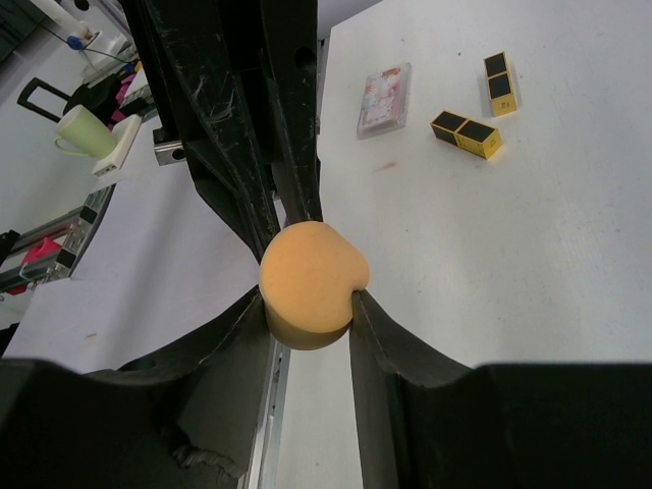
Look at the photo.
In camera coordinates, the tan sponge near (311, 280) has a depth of 12.4 centimetres.
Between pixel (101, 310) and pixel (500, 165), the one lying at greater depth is pixel (101, 310).
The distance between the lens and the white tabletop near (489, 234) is 35.4 centimetres.
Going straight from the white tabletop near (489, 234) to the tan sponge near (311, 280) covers 27.5 centimetres.
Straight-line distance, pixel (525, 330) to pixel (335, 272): 23.1 centimetres.
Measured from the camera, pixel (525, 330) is 29.7 centimetres away.
